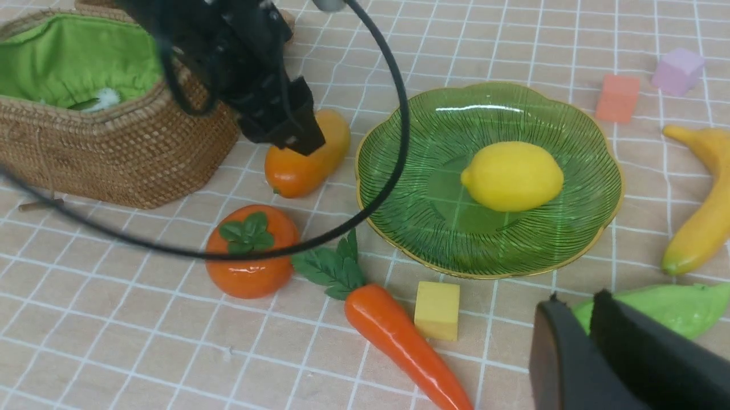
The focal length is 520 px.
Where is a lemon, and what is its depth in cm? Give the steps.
Pixel: (513, 177)
Endpoints: (460, 178), (563, 174)
Apparent size = √((563 - 460)² + (178 - 174)²) = 103 px
Physical size ≈ 9.2 cm
Depth = focal length × physical size / apparent size = 520 × 9.2 / 103 = 46.4 cm
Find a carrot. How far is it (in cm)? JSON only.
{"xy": [376, 315], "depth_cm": 41.5}
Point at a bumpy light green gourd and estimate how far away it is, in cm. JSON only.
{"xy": [685, 306], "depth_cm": 38.7}
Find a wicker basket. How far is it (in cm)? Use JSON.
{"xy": [133, 154], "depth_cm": 48.4}
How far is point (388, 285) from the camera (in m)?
0.473
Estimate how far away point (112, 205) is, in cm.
56.5
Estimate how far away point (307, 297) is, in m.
0.474
